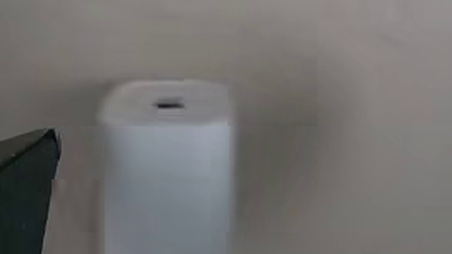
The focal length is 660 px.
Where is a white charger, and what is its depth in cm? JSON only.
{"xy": [163, 226], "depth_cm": 10.9}
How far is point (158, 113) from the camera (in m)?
0.11
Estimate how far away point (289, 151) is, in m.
0.14
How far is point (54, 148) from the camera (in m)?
0.10
